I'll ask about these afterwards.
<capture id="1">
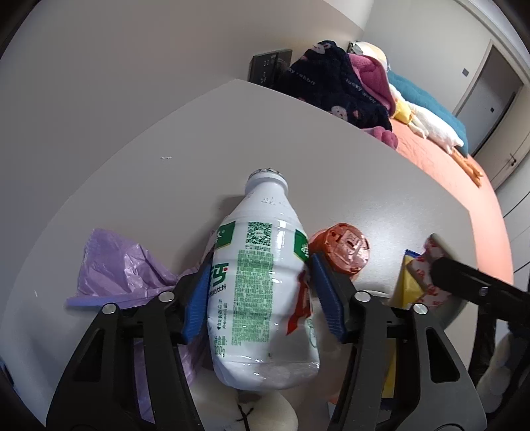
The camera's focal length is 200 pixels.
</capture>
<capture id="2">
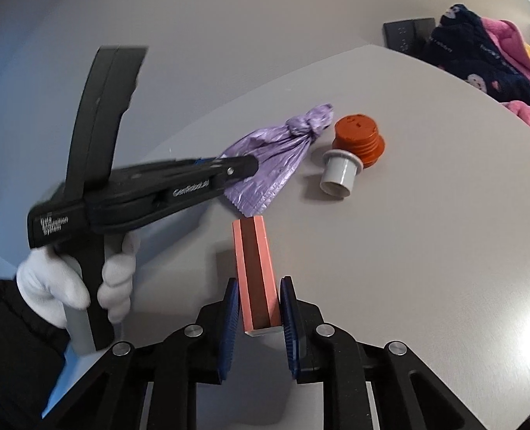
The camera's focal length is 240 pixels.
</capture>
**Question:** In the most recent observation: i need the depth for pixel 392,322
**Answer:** roughly 11.6 centimeters

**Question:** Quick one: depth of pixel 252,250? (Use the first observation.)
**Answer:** roughly 10.1 centimeters

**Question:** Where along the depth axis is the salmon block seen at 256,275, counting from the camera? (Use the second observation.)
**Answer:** roughly 11.7 centimeters

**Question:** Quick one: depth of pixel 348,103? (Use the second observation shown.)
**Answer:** roughly 24.5 centimeters

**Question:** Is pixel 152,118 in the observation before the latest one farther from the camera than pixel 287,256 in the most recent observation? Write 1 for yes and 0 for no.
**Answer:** 1

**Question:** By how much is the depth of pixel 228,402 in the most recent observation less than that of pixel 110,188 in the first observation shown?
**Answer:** 3.1 centimeters

